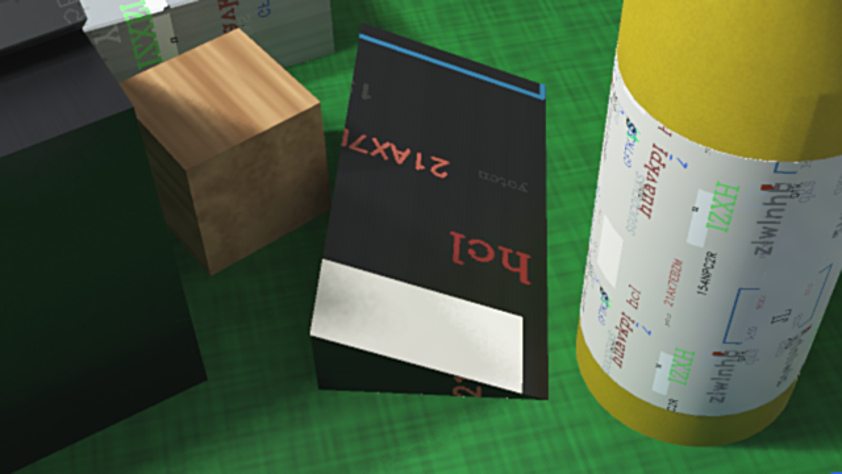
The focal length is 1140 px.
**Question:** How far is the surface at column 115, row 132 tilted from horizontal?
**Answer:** ~90 deg

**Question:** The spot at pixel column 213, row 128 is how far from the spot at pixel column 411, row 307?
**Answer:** ~3 in

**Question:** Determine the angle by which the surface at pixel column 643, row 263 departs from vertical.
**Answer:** ~0 deg

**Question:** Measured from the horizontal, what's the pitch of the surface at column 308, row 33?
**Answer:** ~90 deg

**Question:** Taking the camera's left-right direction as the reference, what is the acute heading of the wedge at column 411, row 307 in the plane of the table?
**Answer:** ~86 deg

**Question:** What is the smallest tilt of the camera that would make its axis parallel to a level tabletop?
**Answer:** ~48 deg

